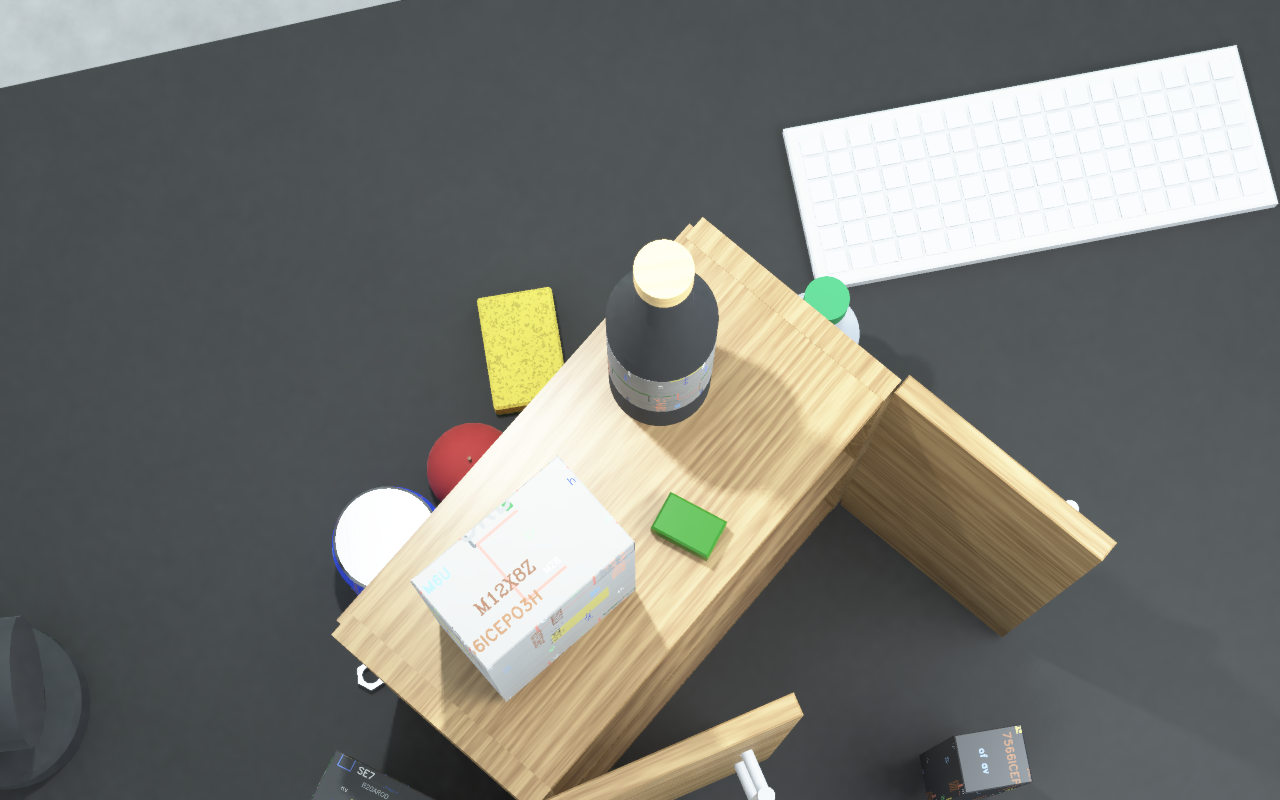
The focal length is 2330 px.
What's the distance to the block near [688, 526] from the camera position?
approx. 1.33 metres
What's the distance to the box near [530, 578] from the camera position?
approx. 1.16 metres
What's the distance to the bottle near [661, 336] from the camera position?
approx. 1.19 metres
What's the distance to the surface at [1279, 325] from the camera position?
approx. 1.76 metres
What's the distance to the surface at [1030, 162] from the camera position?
approx. 1.78 metres
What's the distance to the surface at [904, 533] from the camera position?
approx. 1.65 metres
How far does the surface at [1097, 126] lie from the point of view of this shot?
approx. 1.78 metres
